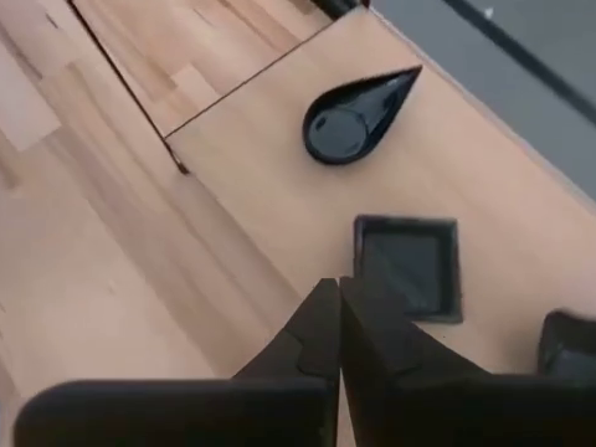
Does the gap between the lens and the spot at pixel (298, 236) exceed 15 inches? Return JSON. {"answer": false}
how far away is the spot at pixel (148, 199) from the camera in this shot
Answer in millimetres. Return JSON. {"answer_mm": 323}
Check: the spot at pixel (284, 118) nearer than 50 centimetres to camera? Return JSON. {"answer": true}
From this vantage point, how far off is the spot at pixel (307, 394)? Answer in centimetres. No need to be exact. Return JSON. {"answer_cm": 3}
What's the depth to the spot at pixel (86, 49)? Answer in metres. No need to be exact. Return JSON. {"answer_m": 0.37}
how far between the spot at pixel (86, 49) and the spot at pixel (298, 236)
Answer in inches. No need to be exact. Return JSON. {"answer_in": 11}
